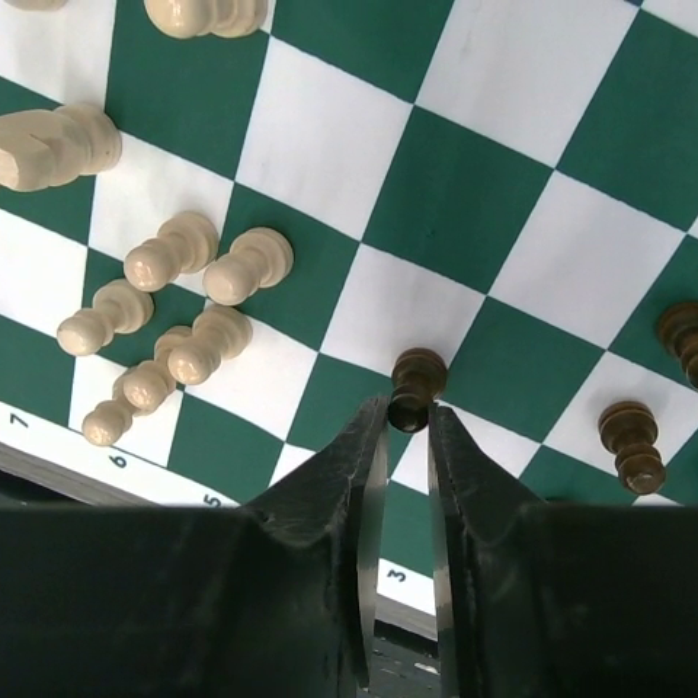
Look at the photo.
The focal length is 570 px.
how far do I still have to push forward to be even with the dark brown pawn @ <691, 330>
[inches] 0.5 in
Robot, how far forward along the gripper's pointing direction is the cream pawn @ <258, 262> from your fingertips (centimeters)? 2.7 cm
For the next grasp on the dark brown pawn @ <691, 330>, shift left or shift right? right
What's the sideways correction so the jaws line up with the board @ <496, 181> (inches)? right by 0.9 in
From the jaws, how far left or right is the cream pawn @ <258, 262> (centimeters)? left by 3.7 cm
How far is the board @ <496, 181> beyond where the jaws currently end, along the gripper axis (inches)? 1.6 in
